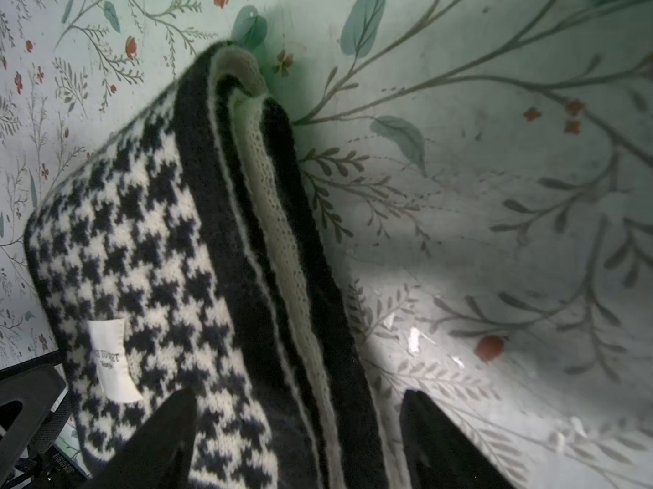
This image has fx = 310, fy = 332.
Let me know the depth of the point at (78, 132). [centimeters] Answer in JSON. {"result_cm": 22.6}
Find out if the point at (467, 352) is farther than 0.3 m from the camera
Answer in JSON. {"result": false}
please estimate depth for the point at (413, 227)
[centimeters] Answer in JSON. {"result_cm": 12.6}
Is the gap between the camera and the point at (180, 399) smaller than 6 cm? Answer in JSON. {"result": false}
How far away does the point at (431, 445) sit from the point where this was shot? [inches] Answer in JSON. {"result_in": 3.2}
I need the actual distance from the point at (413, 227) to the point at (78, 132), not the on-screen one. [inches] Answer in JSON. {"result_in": 10.4}
